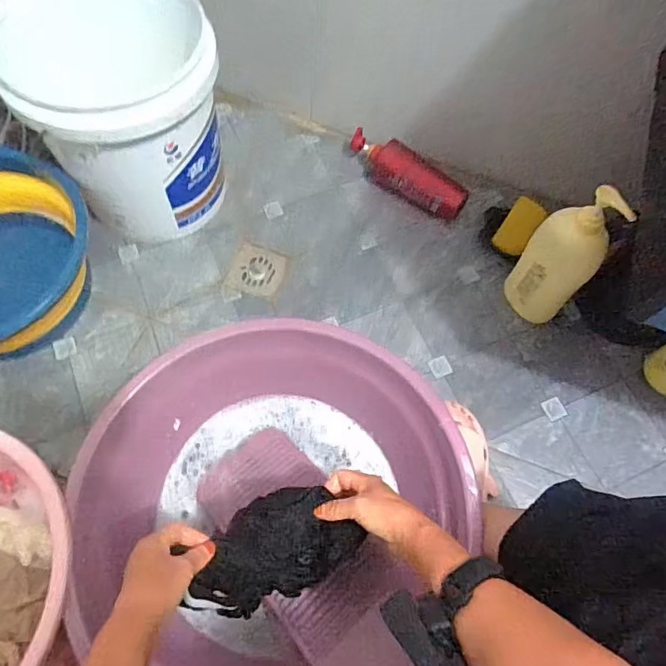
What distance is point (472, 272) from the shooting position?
3.101ft

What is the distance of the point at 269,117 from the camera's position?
111.4 centimetres

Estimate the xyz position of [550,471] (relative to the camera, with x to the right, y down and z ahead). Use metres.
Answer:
(0.347, 0.220, 0.784)

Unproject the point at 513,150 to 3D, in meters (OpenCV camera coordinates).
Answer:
(0.350, -0.352, 0.950)

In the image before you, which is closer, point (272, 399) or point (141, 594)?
point (141, 594)

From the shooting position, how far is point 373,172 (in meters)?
1.014

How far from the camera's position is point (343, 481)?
55.8 cm

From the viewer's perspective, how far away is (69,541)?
0.545 metres

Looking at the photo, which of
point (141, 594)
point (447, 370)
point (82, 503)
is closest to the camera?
point (141, 594)

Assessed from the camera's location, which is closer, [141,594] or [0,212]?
[141,594]

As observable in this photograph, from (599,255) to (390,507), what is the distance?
0.517 metres

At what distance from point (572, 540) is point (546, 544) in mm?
30

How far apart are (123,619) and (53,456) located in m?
0.452

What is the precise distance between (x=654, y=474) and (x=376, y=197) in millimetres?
703

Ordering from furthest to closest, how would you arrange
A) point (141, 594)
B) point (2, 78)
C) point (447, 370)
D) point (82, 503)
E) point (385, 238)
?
1. point (385, 238)
2. point (447, 370)
3. point (2, 78)
4. point (82, 503)
5. point (141, 594)

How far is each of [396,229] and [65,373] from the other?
64.4 cm

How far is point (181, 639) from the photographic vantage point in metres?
0.601

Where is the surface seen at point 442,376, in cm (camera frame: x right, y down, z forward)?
(18.9, 7.6, 84.8)

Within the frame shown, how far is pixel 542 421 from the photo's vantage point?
82.7 centimetres

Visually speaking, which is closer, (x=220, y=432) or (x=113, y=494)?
(x=113, y=494)

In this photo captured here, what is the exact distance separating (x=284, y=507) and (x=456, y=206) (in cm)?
67.4

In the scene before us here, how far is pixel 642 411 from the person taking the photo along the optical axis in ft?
2.755

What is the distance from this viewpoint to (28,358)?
0.808 meters
